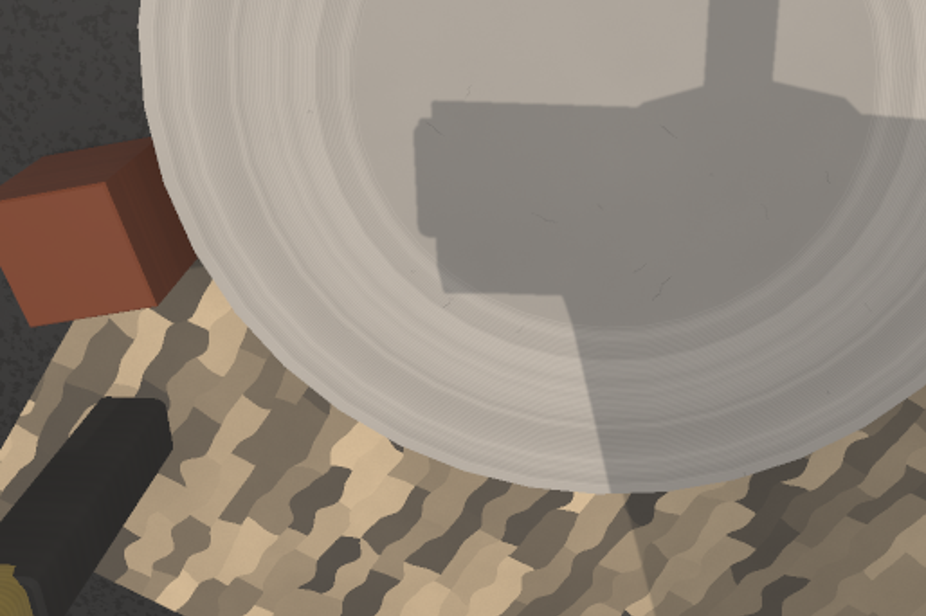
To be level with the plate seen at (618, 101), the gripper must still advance 0.17 metres.
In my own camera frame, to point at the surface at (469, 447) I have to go down.
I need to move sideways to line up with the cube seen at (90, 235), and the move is 0.14 metres to the left.
